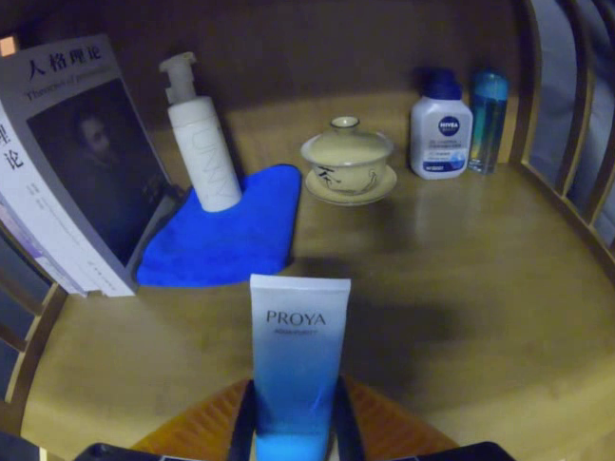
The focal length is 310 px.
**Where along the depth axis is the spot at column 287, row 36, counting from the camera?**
Approximately 215 millimeters.

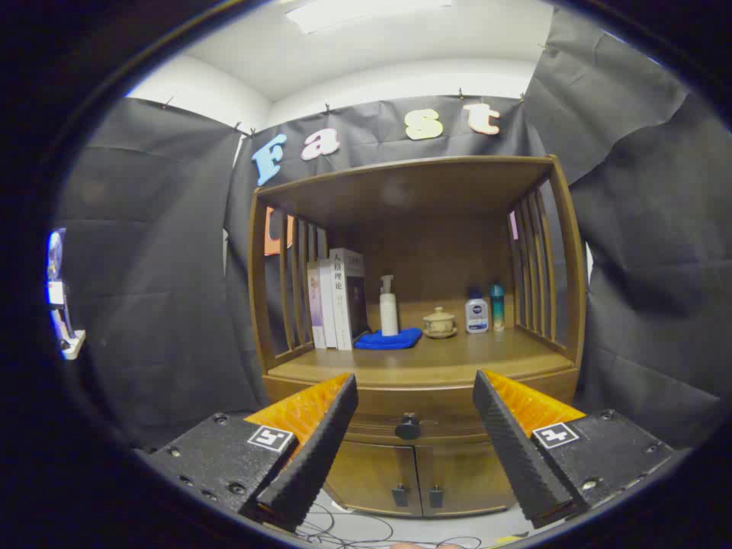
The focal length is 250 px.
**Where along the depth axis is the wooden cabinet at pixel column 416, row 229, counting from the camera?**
Approximately 669 millimeters.

